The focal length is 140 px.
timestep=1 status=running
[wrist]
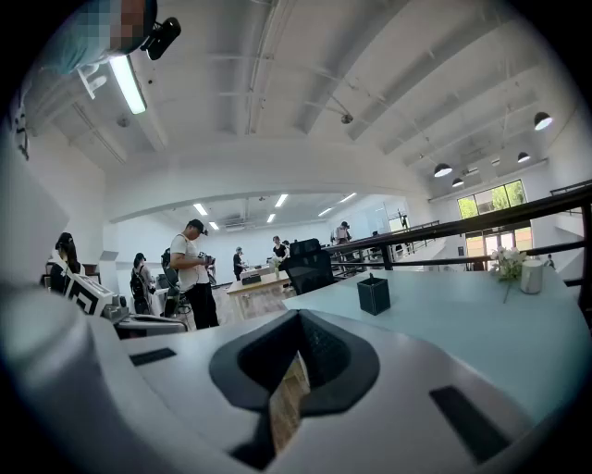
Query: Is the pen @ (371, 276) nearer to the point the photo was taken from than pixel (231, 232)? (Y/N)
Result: Y
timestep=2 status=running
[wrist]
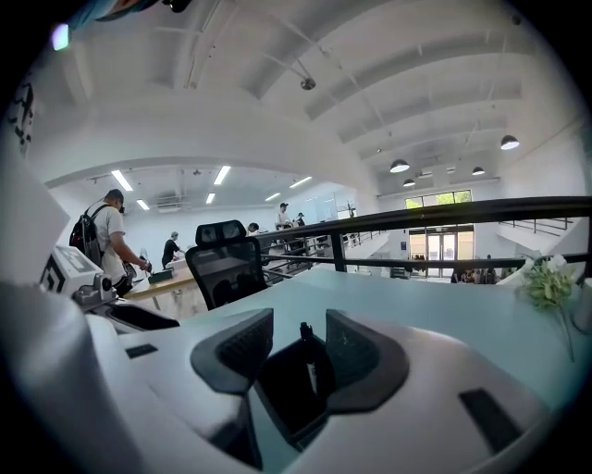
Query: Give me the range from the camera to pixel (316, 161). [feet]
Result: 10.6
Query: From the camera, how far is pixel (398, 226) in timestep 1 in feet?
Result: 15.8
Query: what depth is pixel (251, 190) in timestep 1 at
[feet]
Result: 7.6
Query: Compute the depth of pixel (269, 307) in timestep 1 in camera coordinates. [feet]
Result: 9.5
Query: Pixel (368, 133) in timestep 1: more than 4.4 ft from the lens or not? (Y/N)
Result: Y
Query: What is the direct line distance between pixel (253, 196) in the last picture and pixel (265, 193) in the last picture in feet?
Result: 1.6
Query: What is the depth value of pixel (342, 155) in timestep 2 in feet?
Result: 13.6
